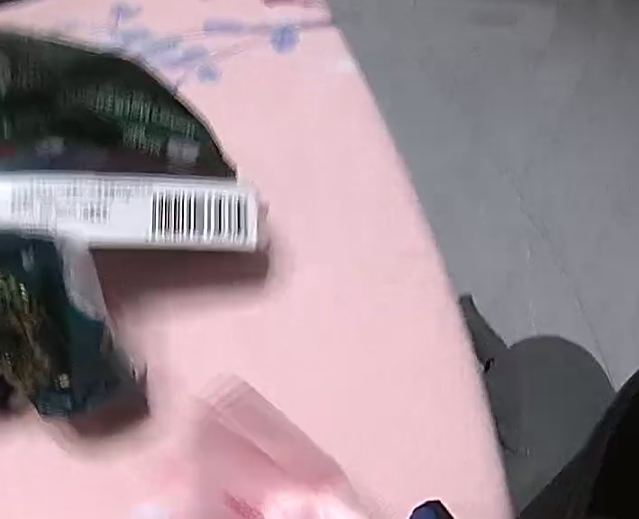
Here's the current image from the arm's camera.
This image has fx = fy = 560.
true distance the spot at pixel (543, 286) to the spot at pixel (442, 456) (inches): 25.7
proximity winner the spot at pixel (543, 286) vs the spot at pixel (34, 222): spot at pixel (34, 222)
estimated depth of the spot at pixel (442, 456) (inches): 6.3
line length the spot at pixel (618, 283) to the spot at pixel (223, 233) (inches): 30.0
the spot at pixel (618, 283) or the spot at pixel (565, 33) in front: spot at pixel (618, 283)
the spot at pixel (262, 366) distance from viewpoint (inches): 7.0
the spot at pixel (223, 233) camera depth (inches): 7.2
